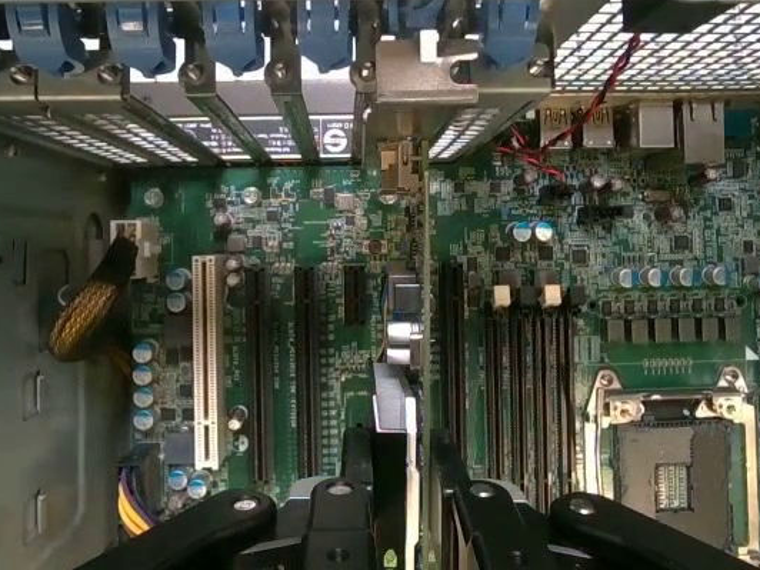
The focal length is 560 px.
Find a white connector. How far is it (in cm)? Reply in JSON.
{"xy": [205, 363], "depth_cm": 22.9}
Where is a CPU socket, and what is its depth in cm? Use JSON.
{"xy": [666, 449], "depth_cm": 24.0}
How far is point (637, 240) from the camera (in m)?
0.245
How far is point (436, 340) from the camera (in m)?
0.240
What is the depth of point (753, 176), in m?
0.248
